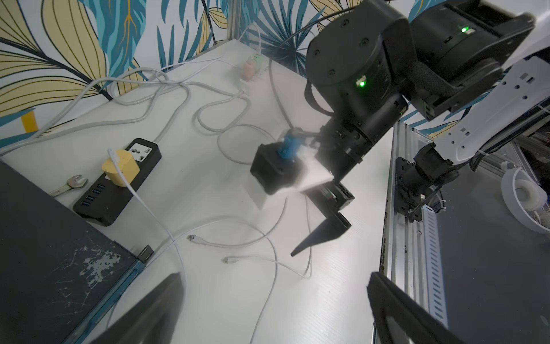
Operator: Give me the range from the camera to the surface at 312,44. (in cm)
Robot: 16.9 centimetres
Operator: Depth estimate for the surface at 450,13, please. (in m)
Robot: 0.174 metres
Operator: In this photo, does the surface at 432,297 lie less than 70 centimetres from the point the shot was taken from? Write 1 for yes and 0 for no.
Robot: 1
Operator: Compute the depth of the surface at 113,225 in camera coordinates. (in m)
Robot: 0.323 metres
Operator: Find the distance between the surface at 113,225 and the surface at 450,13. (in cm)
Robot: 50.5 centimetres
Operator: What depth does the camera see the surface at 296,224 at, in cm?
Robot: 40.8 centimetres
